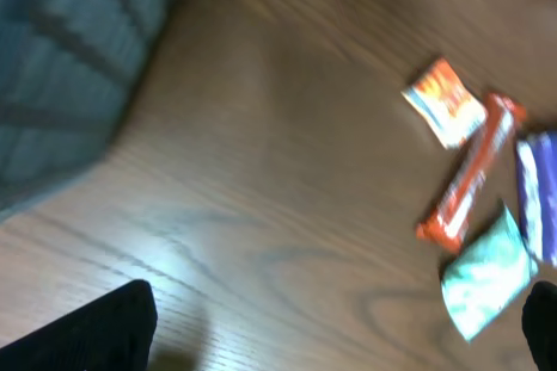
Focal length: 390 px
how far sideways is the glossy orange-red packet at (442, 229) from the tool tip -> Right by 11 centimetres
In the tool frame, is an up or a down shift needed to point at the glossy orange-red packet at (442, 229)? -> Down
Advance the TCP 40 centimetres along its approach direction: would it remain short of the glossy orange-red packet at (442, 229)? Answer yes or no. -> No
